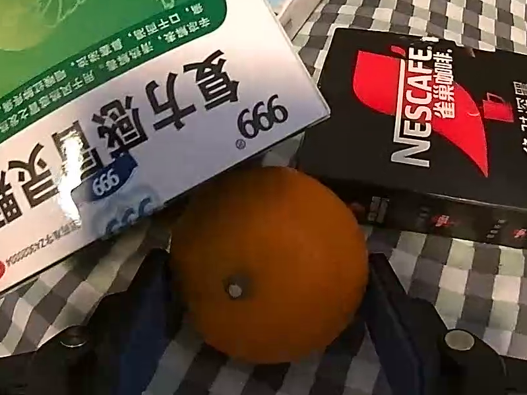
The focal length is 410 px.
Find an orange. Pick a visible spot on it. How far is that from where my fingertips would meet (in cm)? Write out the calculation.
Where the fingertips would meet: at (272, 266), depth ~ 12.9 cm
Orange: at (269, 254), depth ~ 9.0 cm
Forward = object depth - fingertip depth = 9.0 - 12.9 = -3.9 cm
Right of the fingertips ~ -0.1 cm
Down from the fingertips ~ -1.4 cm
Straight-line distance = sqrt(forward**2 + right**2 + down**2) = sqrt((-3.9)**2 + (-0.1)**2 + (-1.4)**2) = 4.1 cm
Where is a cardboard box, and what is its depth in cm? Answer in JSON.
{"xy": [108, 57], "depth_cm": 7.3}
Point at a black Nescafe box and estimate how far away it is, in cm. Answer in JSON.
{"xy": [441, 138], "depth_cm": 12.4}
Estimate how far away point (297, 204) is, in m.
0.10
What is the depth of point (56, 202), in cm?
6.9
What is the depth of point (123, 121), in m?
0.07
